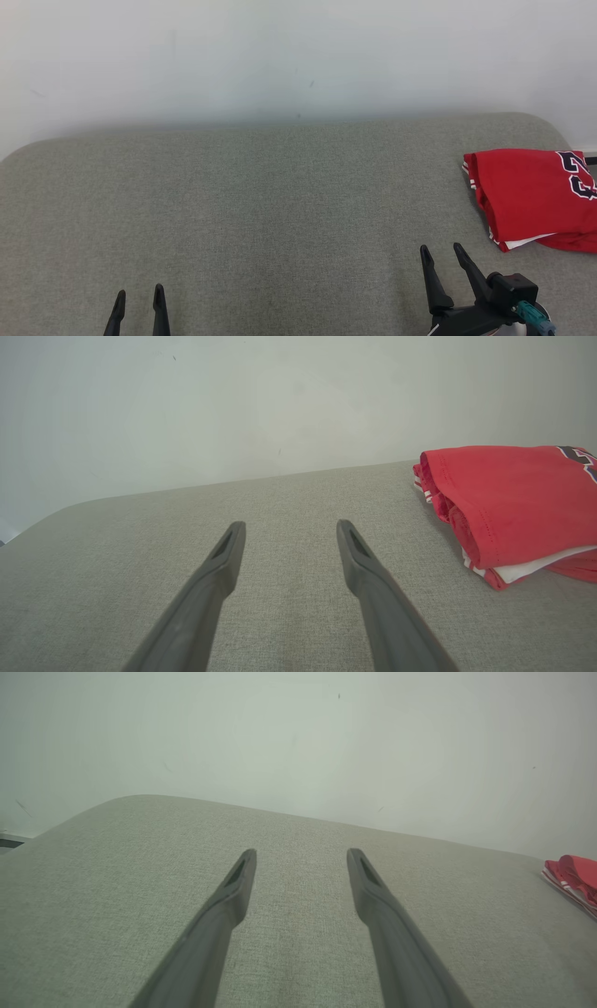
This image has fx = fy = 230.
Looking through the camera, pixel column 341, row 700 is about 50.0 centimetres away.
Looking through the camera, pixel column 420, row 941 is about 6.2 centimetres away.
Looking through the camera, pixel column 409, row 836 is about 48.1 centimetres away.
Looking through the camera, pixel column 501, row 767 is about 57.1 centimetres away.
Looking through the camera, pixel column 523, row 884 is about 36.9 centimetres away.
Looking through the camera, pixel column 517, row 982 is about 20.8 centimetres away.
